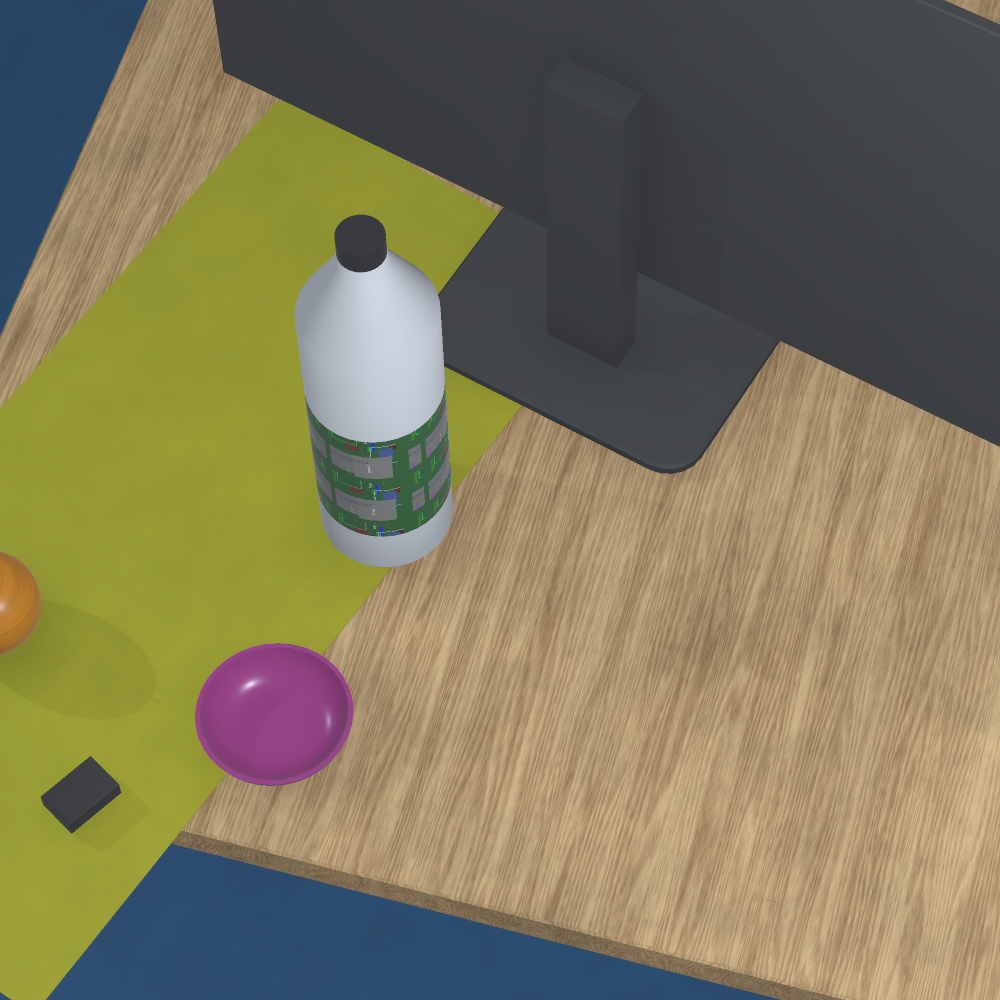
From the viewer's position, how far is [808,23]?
5.705ft

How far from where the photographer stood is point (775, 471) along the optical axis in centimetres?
206.6

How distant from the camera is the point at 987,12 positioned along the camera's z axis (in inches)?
89.17

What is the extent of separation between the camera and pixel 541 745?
6.444 feet

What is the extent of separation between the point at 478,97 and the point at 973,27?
1.370 ft

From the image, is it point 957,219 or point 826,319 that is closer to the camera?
point 957,219

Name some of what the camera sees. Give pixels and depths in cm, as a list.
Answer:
- monitor (685, 184): 193.1 cm
- bottle (376, 399): 185.8 cm

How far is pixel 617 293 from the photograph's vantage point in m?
2.023

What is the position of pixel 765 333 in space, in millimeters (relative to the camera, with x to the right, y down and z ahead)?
(173, -109, 2013)

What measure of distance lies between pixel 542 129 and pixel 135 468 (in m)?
0.363

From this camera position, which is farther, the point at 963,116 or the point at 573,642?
the point at 573,642

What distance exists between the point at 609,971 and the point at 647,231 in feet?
3.477

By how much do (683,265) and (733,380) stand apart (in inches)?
4.68

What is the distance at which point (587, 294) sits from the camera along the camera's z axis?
2044 mm

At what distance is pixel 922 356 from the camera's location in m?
1.934

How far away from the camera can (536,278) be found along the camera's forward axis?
2137mm

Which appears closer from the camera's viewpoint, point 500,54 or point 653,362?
point 500,54

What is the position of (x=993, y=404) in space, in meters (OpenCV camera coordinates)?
(0.309, -0.060, 1.932)
